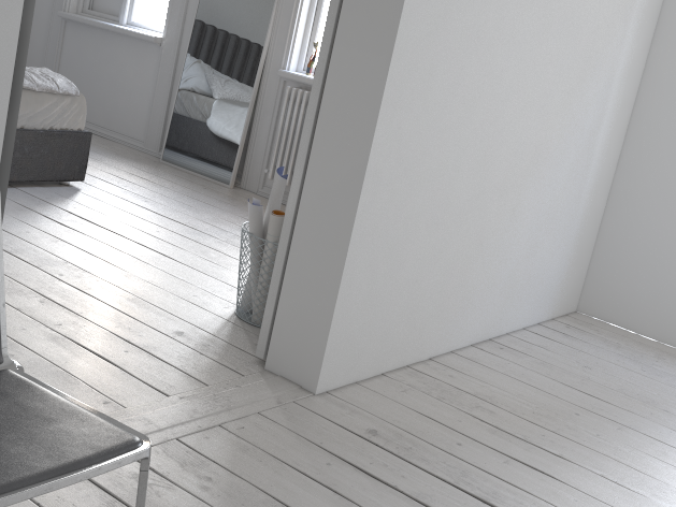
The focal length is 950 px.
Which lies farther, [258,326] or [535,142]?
[535,142]

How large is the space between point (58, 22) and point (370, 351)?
194 inches

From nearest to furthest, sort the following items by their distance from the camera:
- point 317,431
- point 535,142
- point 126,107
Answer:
point 317,431 < point 535,142 < point 126,107

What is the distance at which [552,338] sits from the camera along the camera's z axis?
442 cm

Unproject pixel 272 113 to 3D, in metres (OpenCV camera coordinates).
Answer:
(-0.42, -0.90, 6.05)

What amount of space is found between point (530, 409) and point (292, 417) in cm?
98

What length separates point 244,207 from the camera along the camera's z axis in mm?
5681

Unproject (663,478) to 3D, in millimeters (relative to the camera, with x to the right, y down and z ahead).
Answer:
(1047, 723, 3143)

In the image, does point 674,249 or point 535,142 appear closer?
point 535,142

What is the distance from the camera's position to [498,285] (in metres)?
4.10

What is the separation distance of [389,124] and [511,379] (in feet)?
4.16

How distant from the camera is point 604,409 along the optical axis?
144 inches

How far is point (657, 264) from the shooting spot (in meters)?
4.77

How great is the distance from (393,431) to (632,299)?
227cm

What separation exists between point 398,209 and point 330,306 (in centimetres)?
41

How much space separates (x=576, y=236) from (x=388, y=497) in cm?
244

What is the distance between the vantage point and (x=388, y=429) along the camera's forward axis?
119 inches

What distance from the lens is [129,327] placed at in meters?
3.38

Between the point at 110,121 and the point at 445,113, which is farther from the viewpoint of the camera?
the point at 110,121

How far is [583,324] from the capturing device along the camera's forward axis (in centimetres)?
478

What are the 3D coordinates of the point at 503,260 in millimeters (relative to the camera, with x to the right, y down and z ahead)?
(699, 28, 4061)

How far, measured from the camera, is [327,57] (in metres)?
3.05

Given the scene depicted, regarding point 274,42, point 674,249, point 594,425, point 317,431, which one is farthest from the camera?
point 274,42
